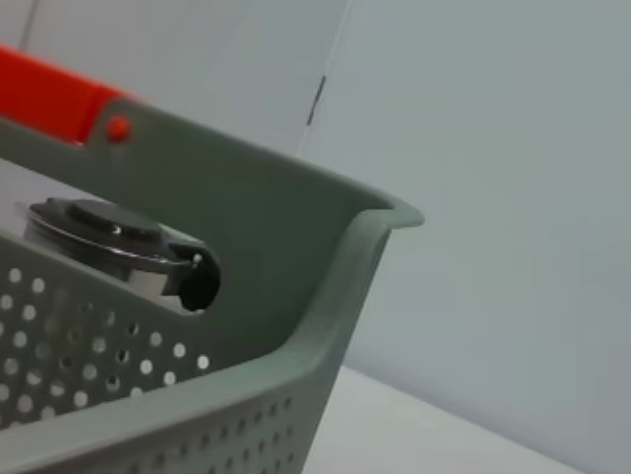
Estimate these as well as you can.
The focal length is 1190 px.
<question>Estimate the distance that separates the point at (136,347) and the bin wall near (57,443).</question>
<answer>Approx. 21.6 cm</answer>
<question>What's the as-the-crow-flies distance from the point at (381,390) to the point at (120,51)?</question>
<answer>Approx. 33.3 cm</answer>
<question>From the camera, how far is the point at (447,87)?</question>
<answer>Approx. 89.1 cm</answer>
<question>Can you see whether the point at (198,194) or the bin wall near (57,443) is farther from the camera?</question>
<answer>The point at (198,194)</answer>
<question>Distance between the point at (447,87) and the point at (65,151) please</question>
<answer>Approx. 51.3 cm</answer>
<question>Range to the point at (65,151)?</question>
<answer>Approx. 42.0 cm</answer>
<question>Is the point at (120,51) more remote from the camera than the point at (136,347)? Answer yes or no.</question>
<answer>Yes</answer>
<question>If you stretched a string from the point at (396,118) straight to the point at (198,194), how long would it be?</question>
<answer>Approx. 52.3 cm</answer>
